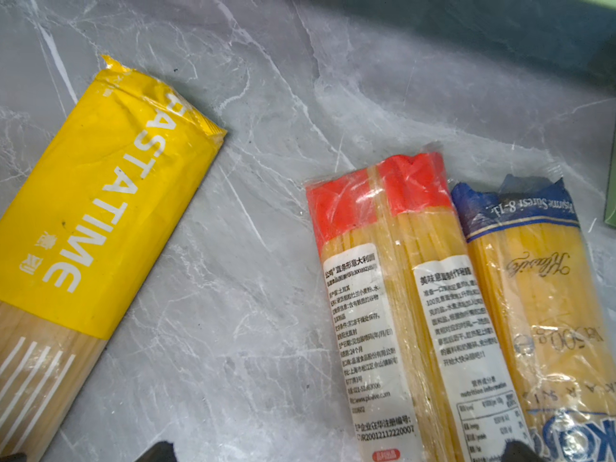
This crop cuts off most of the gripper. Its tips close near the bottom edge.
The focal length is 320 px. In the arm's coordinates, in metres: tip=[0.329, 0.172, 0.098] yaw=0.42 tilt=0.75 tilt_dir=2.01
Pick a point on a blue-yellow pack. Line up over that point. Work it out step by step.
Blue-yellow pack: pixel (548, 315)
Where the gripper would land: (340, 418)
Error right in the image: about 0.104 m
Error up in the image: about 0.048 m
Image right, in the arm's axes = (cos(yaw), sin(yaw)) = (cos(0.42), sin(0.42)) = (0.913, 0.408)
Image up, in the arm's axes = (-sin(yaw), cos(yaw)) = (-0.408, 0.913)
Move = error right * image right + error up * image up = 0.104 * (0.913, 0.408) + 0.048 * (-0.408, 0.913) = (0.075, 0.086) m
Goal = tip + move = (0.329, 0.172) + (0.075, 0.086) = (0.404, 0.258) m
Length of the move = sqrt(0.075^2 + 0.086^2) = 0.114 m
Lined up already (within 0.02 m)? 0.114 >= 0.02, so no
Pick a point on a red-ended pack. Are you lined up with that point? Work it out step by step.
Red-ended pack: pixel (372, 304)
Where the gripper would land: (340, 418)
Error right in the image: about 0.017 m
Error up in the image: about 0.054 m
Image right, in the arm's axes = (cos(yaw), sin(yaw)) = (cos(0.42), sin(0.42)) = (0.913, 0.408)
Image up, in the arm's axes = (-sin(yaw), cos(yaw)) = (-0.408, 0.913)
Move = error right * image right + error up * image up = 0.017 * (0.913, 0.408) + 0.054 * (-0.408, 0.913) = (-0.007, 0.056) m
Goal = tip + move = (0.329, 0.172) + (-0.007, 0.056) = (0.322, 0.228) m
Length of the move = sqrt((-0.007)^2 + 0.056^2) = 0.056 m
Lined up (within 0.02 m)? 0.056 >= 0.02, so no
